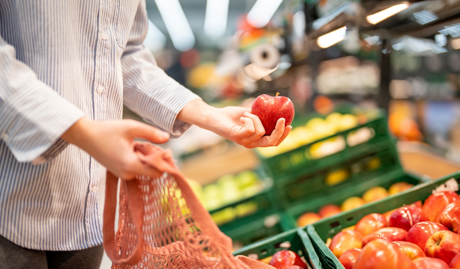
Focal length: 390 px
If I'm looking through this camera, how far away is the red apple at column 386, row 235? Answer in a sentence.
I'd estimate 69.3 centimetres.
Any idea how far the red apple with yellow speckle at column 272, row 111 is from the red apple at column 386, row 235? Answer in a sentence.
It's about 29.9 centimetres.
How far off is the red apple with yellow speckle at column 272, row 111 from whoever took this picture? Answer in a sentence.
That's 72.2 centimetres.
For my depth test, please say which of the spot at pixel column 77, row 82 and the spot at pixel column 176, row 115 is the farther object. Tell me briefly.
Farther: the spot at pixel column 176, row 115
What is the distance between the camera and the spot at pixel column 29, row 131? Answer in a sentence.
It's about 48.0 centimetres away.
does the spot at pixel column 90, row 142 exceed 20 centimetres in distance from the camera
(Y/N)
Y
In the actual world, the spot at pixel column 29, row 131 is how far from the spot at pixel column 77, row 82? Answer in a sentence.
I get 11.4 centimetres.
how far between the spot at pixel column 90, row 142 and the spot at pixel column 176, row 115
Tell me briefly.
23.6 centimetres or so.
